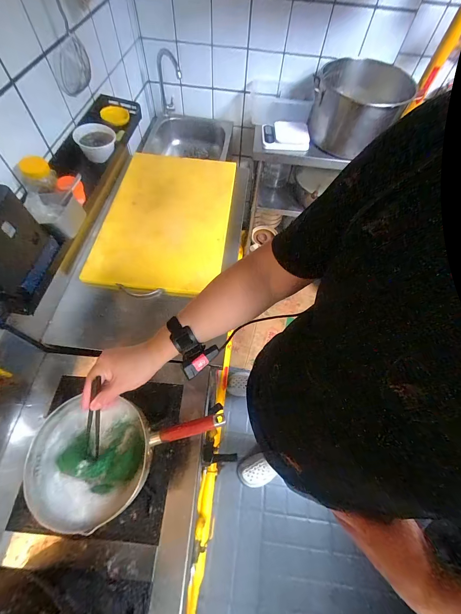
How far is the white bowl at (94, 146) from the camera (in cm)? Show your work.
Opposite edges: (72, 138), (116, 138)
Real span ≈ 13.2 cm
Span in pixels = 116 − 72 = 44 px
Focal length ≈ 270 px
Distance from the camera = focal length × real span ÷ span in pixels = 270 × 13.2 ÷ 44 = 81.0 cm
